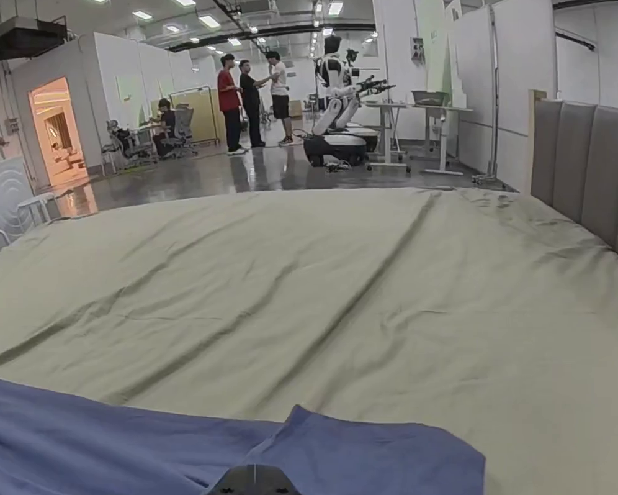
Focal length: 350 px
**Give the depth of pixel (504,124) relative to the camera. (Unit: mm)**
Maybe 2958 millimetres.

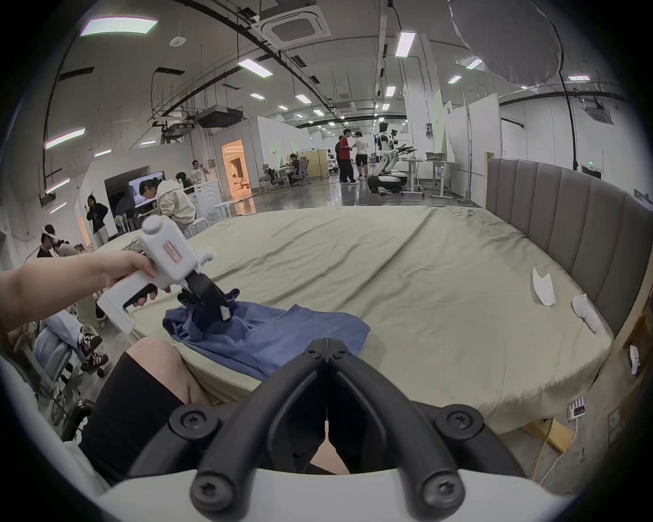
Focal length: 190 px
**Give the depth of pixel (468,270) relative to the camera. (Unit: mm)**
Maybe 489 millimetres.

